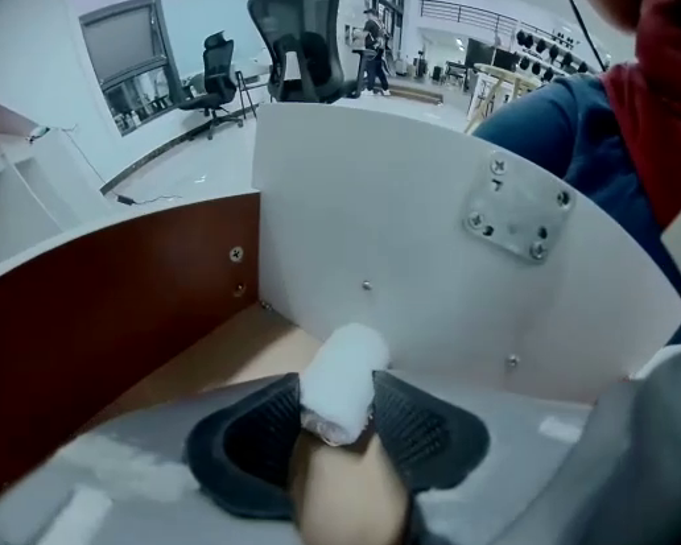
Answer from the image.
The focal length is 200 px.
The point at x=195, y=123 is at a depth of 178.1 cm.
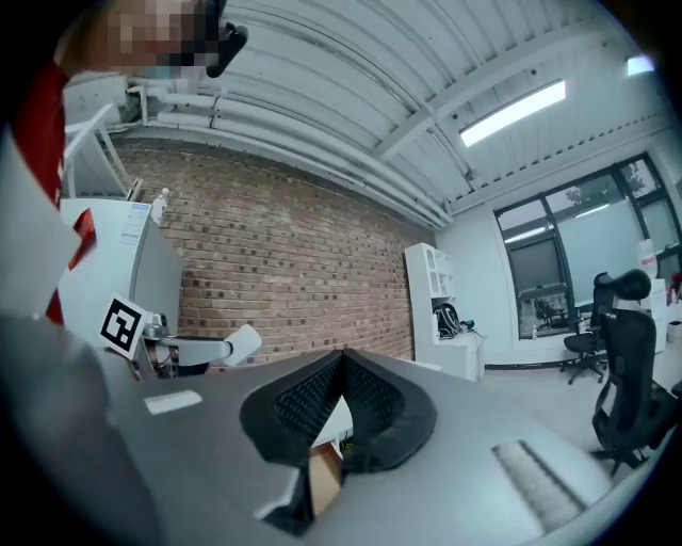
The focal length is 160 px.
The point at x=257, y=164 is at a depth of 114.1 cm.
